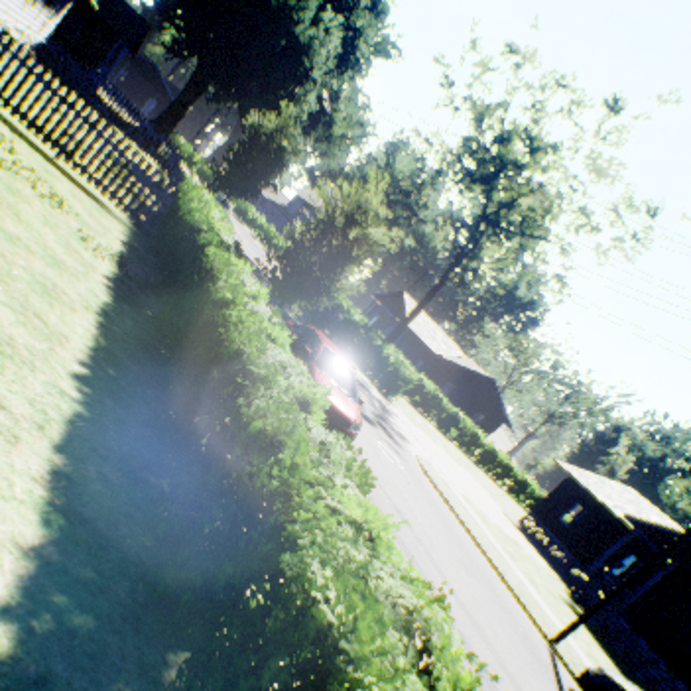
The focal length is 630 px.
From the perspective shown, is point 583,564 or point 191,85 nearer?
point 583,564

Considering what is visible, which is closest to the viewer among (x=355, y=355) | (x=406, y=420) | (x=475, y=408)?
(x=406, y=420)

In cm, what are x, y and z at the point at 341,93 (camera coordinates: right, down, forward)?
(-81, -2418, 6422)

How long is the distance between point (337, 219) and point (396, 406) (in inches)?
945

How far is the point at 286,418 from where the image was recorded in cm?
563

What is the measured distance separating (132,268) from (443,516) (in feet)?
40.1

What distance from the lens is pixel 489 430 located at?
2577 inches

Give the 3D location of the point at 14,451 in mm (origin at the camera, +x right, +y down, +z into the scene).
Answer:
(-2782, 897, 4940)

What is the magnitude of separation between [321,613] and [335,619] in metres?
0.09

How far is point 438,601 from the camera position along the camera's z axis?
13.8 ft

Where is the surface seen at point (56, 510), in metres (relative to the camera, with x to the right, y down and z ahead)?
(-2.34, 1.34, 4.75)

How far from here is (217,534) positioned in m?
4.91

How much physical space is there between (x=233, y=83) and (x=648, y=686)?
51.8m

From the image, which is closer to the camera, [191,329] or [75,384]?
[75,384]

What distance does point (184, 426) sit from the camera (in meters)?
6.86

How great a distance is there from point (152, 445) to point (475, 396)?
59002mm

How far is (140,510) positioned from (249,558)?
206cm

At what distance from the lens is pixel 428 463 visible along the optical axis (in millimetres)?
27141

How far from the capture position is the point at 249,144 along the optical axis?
108 feet

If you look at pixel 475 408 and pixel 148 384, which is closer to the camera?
pixel 148 384

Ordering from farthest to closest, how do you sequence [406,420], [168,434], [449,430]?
[449,430] → [406,420] → [168,434]

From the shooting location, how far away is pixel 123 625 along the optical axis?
4.31 metres

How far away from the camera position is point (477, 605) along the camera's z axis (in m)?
13.8
